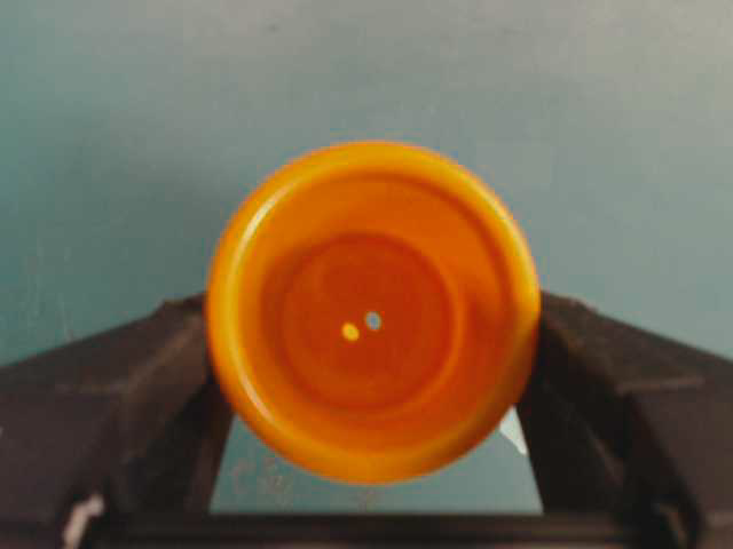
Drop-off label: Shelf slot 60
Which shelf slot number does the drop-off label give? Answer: Slot 60
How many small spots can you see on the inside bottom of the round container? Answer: Two
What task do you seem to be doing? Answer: You seem to be picking up or placing an orange cup on the teal surface.
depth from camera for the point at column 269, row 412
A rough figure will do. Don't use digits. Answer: one hundred nineteen millimetres
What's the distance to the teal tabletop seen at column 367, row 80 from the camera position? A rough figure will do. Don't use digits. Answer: two hundred sixty-four millimetres
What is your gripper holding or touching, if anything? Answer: An orange cup
